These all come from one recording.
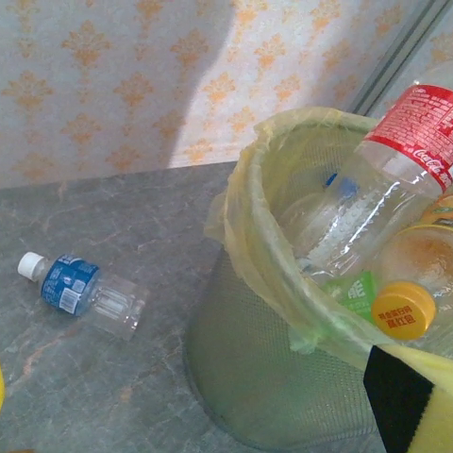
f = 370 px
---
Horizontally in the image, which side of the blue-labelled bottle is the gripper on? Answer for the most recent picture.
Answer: Right
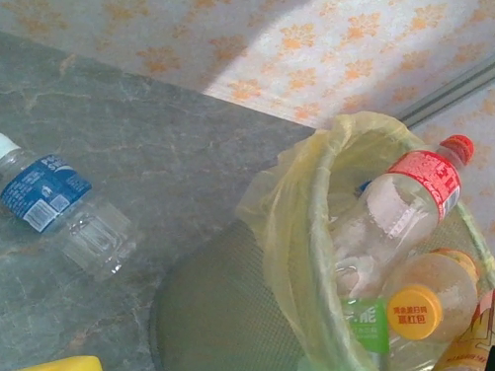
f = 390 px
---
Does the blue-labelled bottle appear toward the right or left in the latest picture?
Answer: Left
